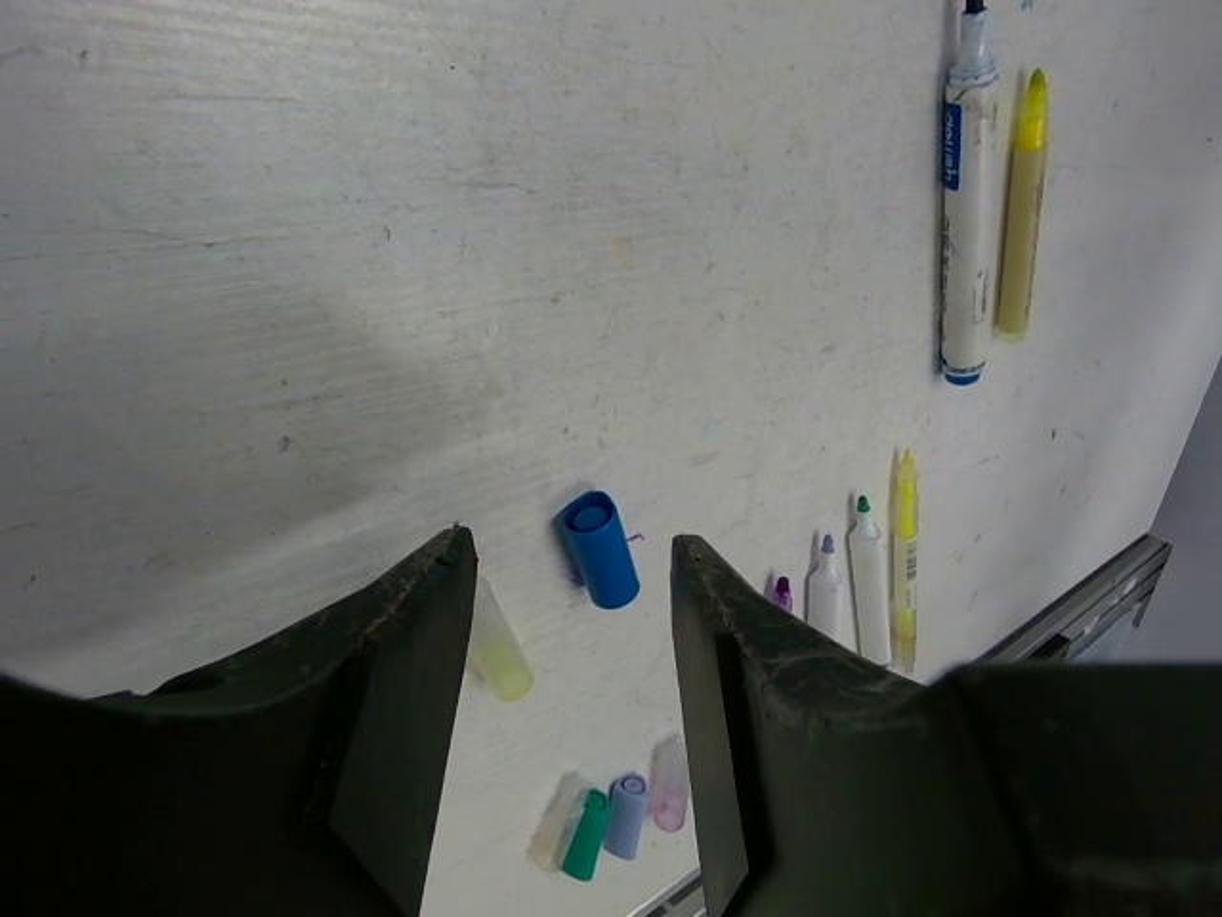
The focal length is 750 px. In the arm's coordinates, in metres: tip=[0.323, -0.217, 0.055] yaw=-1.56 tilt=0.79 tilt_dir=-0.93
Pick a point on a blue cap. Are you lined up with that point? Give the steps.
Blue cap: at (592, 526)
Where the gripper would land if it went straight down: (466, 478)
Offset right in the picture ≈ 0.030 m
Offset up in the picture ≈ -0.019 m
Picture right, in the arm's axes = (cos(yaw), sin(yaw)) = (cos(-1.56), sin(-1.56)) = (0.011, -1.000)
Picture up, in the arm's axes = (-sin(yaw), cos(yaw)) = (1.000, 0.011)
Move = offset right · picture right + offset up · picture up = 0.030 · (0.011, -1.000) + (-0.019) · (1.000, 0.011) = (-0.019, -0.030) m
Target = tip + move = (0.323, -0.217) + (-0.019, -0.030) = (0.304, -0.247) m
Distance to move = √((-0.019)² + (-0.030)²) = 0.036 m
Lined up (within 0.02 m)? 0.036 ≥ 0.02, so no
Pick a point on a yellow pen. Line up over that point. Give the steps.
Yellow pen: at (1028, 163)
Where the gripper would land if it went straight down: (466, 478)
Offset right in the picture ≈ 0.227 m
Offset up in the picture ≈ 0.061 m
Picture right, in the arm's axes = (cos(yaw), sin(yaw)) = (cos(-1.56), sin(-1.56)) = (0.011, -1.000)
Picture up, in the arm's axes = (-sin(yaw), cos(yaw)) = (1.000, 0.011)
Move = offset right · picture right + offset up · picture up = 0.227 · (0.011, -1.000) + 0.061 · (1.000, 0.011) = (0.063, -0.226) m
Target = tip + move = (0.323, -0.217) + (0.063, -0.226) = (0.386, -0.443) m
Distance to move = √(0.063² + (-0.226)²) = 0.235 m
Lined up before the move (within 0.02 m)? 0.235 ≥ 0.02, so no
